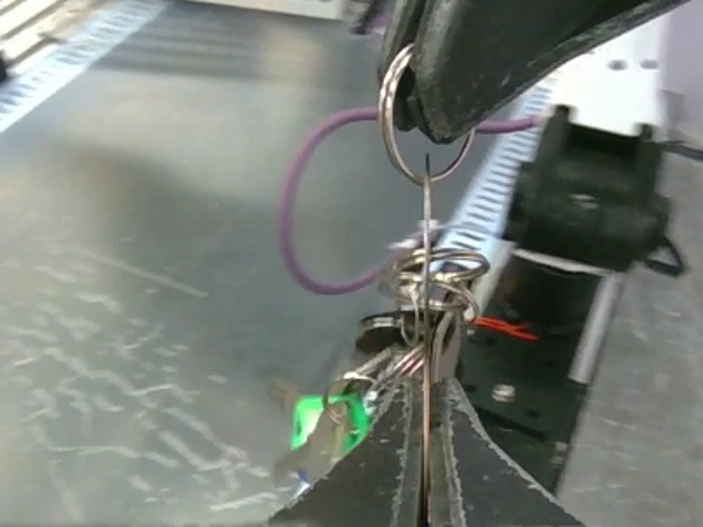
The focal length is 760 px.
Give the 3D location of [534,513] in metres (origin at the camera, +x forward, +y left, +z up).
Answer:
(0.079, -0.020, -0.027)

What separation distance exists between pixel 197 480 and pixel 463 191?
0.971 feet

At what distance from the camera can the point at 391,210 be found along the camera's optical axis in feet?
1.84

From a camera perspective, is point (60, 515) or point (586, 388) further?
point (586, 388)

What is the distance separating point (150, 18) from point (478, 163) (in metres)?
0.33

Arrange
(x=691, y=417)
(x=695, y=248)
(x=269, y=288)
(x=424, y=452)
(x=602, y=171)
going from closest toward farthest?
(x=424, y=452) < (x=602, y=171) < (x=691, y=417) < (x=269, y=288) < (x=695, y=248)

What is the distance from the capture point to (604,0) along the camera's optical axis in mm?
131

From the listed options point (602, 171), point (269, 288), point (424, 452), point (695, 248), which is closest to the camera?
point (424, 452)

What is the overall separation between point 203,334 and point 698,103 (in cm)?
49.7

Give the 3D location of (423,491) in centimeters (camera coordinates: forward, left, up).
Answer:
(9.1, -0.9, -2.8)

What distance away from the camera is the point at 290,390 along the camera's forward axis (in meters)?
0.45

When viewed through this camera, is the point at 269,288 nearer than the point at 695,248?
Yes

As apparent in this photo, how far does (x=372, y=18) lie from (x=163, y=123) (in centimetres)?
23.2

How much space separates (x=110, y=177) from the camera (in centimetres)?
56.7

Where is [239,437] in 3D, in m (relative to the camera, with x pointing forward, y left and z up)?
(0.429, 0.062, -0.098)

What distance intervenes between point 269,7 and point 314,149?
19.1cm

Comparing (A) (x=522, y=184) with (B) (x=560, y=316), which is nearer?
(A) (x=522, y=184)

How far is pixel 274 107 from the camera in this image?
635 millimetres

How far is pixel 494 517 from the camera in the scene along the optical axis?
7.8cm

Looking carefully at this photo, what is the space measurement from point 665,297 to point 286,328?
0.27 meters

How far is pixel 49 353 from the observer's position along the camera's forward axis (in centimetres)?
46.2

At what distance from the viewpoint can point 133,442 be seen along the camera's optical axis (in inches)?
16.70

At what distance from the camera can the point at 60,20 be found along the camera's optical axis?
69.9 centimetres
